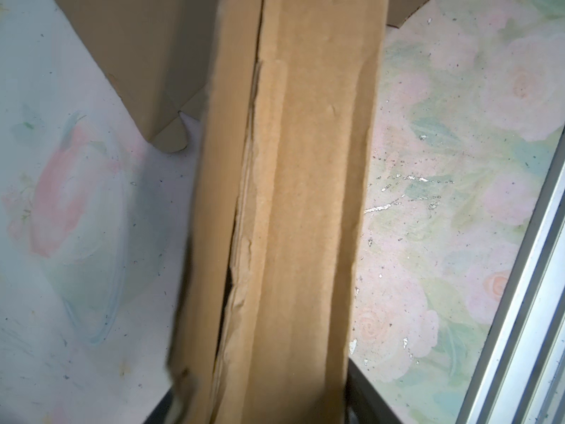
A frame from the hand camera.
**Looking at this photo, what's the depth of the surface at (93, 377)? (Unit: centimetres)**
28 cm

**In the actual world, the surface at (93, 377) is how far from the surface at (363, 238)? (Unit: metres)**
0.37 m

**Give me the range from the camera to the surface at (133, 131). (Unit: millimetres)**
288 mm

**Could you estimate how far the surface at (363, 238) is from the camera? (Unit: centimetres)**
26 cm

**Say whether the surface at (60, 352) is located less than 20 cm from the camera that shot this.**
no

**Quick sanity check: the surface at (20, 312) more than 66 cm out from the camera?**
no

